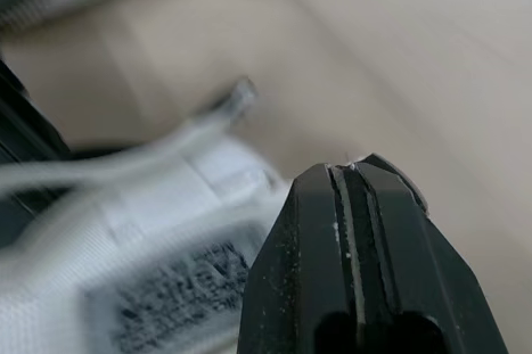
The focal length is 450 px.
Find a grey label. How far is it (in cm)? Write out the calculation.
Position in the image: (168, 306)
Edge pixels: (156, 260), (195, 345)
Apparent size = sqrt((195 - 156)^2 + (345 - 260)^2) = 94 px
True size: about 1.9 cm
Depth = focal length * true size / apparent size = 450 * 1.9 / 94 = 9.1 cm
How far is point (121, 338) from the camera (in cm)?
8.5
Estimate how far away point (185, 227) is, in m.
0.100
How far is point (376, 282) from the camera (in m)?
0.060
